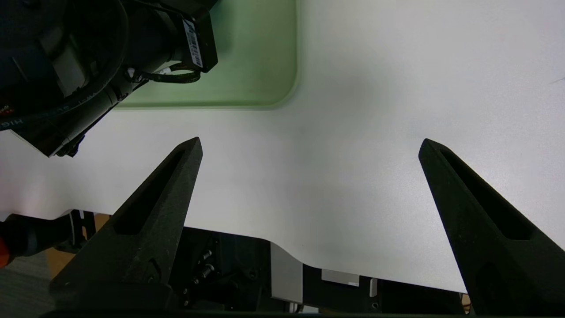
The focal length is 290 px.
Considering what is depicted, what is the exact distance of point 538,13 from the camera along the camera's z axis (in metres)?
0.204

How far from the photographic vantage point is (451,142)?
238 mm

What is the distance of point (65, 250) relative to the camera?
1.971 feet

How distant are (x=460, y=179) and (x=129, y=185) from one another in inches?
14.77

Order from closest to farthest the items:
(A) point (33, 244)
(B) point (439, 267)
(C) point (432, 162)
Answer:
(C) point (432, 162)
(B) point (439, 267)
(A) point (33, 244)

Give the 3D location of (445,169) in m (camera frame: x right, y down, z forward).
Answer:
(0.054, 0.003, 0.095)

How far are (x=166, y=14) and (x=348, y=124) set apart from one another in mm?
174

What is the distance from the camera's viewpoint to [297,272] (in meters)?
0.425

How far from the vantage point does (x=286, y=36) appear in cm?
26.3

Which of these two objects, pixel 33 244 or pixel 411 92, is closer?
pixel 411 92

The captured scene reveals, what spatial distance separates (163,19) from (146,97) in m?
0.132

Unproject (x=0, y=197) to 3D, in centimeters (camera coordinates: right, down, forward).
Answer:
(-46.1, 5.9, 46.1)

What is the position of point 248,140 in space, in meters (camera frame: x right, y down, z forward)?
(-0.038, -0.021, 0.298)

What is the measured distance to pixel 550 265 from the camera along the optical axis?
0.063 m

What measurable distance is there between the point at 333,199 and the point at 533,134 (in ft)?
0.549

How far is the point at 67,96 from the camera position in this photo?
0.168 m

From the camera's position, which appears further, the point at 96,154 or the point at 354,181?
the point at 96,154

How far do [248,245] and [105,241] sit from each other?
414 millimetres

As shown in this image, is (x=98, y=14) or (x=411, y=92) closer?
(x=98, y=14)

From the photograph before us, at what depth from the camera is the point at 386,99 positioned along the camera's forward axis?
0.248m

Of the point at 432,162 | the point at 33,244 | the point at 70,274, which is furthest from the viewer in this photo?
the point at 33,244

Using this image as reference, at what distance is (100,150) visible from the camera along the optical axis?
1.207 feet

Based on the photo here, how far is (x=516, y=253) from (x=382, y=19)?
222 mm
